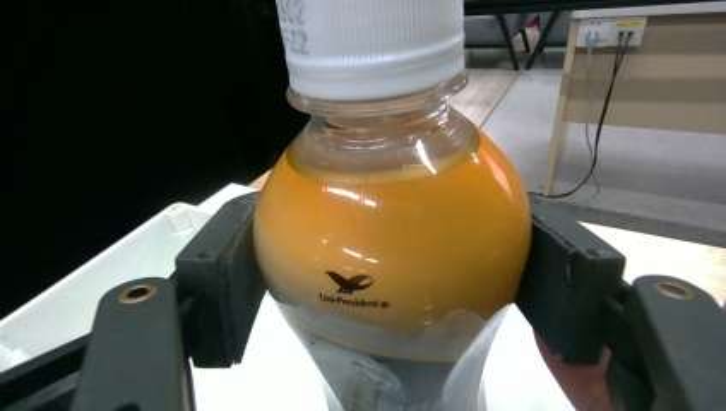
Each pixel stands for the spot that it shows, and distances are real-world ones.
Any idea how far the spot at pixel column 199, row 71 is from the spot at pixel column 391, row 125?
1.34 m
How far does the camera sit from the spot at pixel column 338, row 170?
0.07 m
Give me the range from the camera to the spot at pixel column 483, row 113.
2.29 m
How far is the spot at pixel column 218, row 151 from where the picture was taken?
1.34 m
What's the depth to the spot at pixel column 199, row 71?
1.22 m
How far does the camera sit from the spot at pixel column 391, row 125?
0.07 m
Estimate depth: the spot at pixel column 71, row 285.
0.30 m
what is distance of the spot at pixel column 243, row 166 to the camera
1.46 m
